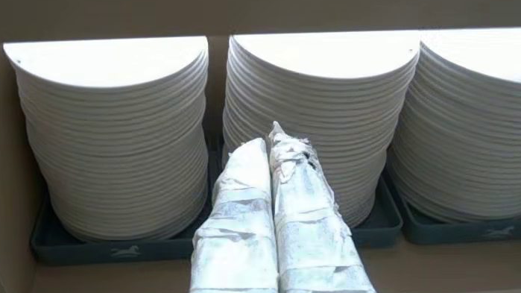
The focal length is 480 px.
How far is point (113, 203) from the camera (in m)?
0.613
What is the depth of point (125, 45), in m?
0.555
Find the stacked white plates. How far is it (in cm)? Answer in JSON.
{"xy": [115, 130], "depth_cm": 54.4}
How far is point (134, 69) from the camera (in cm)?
53.0
